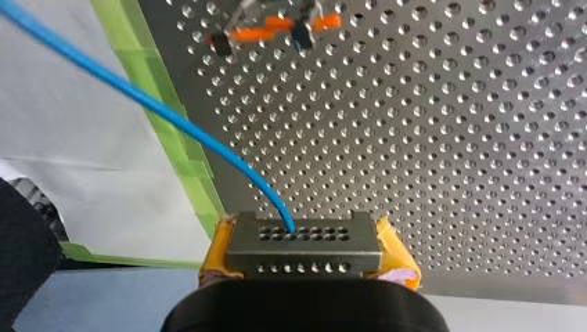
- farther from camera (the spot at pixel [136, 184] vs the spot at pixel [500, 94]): The spot at pixel [136, 184]
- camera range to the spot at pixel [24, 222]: 60.8 centimetres
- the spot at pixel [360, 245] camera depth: 11.3 centimetres
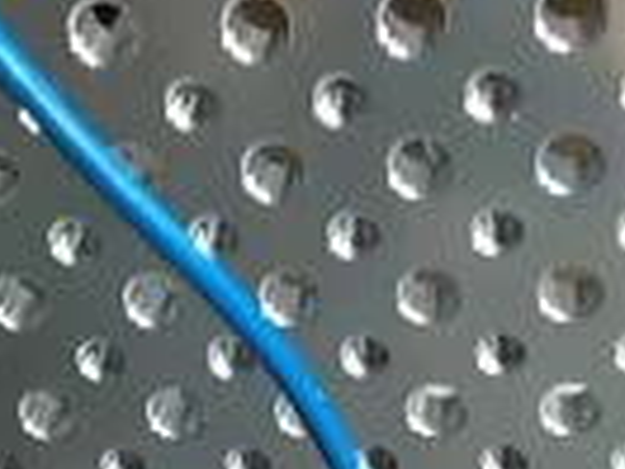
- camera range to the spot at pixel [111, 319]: 21.2 centimetres
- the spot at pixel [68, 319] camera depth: 21.3 centimetres
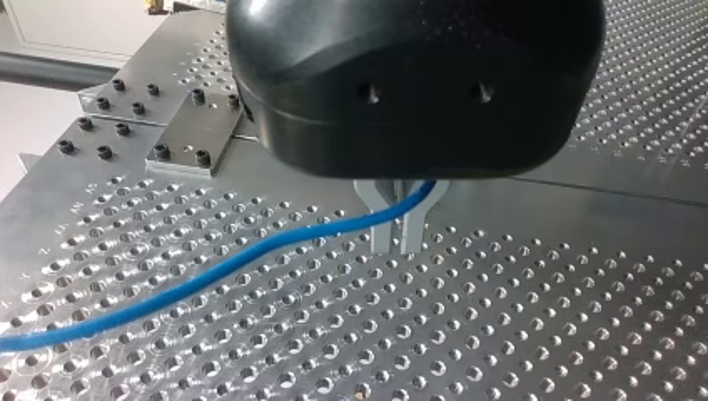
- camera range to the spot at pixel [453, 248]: 34.7 centimetres
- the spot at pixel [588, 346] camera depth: 30.0 centimetres
